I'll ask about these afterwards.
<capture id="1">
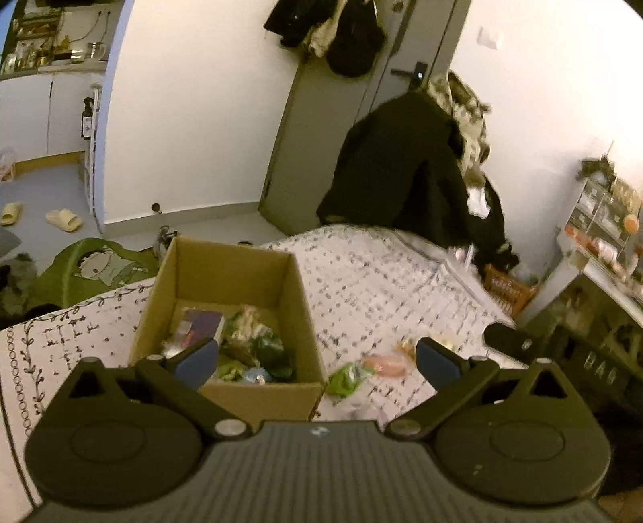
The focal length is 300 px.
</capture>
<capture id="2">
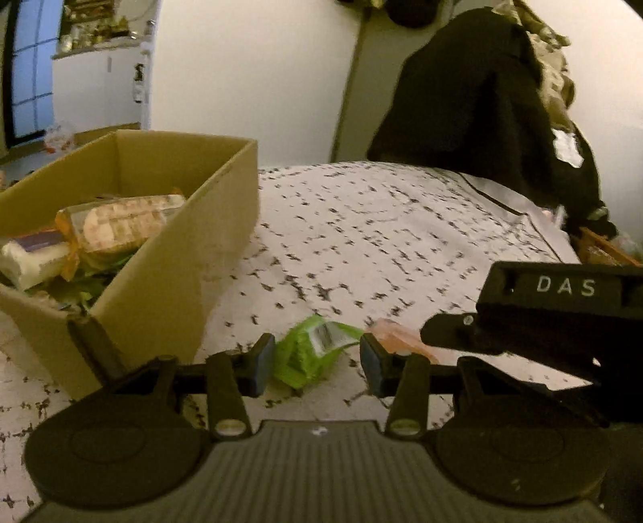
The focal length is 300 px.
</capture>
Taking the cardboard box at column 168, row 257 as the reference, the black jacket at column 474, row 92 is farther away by twenty-five centimetres.
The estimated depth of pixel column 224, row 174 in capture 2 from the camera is fifteen centimetres.
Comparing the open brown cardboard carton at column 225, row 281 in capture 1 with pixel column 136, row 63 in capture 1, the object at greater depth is pixel column 136, row 63 in capture 1.
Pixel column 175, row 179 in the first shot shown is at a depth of one hundred twenty-one centimetres.
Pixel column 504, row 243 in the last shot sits thirty-two centimetres from the camera.
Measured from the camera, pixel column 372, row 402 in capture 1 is thirty-two centimetres away.
